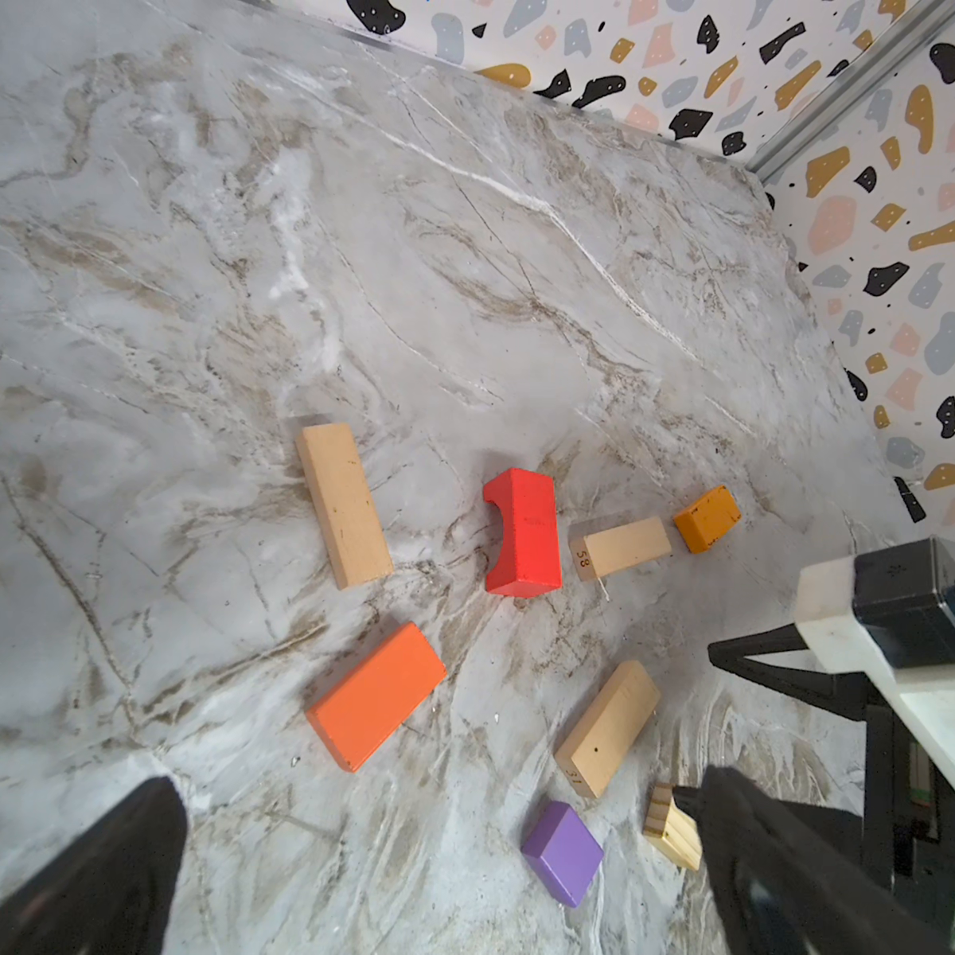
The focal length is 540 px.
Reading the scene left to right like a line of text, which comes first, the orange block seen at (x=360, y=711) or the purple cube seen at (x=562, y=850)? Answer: The orange block
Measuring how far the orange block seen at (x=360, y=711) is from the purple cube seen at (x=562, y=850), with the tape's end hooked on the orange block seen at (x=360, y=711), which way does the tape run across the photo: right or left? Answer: Right
